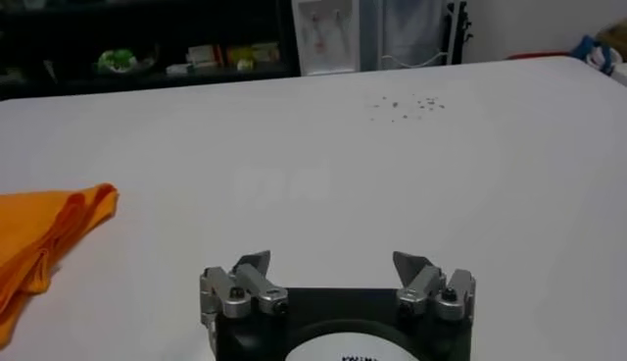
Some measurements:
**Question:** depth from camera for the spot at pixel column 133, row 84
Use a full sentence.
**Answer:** The spot at pixel column 133, row 84 sits 1782 mm from the camera.

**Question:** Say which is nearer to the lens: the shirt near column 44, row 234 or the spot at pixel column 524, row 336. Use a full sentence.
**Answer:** Looking at the shirt near column 44, row 234 and the spot at pixel column 524, row 336, the camera sits closer to the spot at pixel column 524, row 336.

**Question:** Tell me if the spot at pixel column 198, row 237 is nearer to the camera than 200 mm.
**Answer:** no

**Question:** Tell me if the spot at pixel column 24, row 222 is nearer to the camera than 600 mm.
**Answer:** yes

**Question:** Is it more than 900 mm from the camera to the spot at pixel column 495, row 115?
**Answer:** no

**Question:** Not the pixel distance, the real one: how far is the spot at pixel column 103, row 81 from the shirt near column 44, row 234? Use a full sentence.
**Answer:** Between the spot at pixel column 103, row 81 and the shirt near column 44, row 234, the distance is 1851 mm.

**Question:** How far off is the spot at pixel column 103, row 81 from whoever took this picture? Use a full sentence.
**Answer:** The z-distance from the camera to the spot at pixel column 103, row 81 is 1801 mm.

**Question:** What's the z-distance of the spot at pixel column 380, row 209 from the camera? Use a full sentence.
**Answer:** The distance from the camera to the spot at pixel column 380, row 209 is 328 mm.

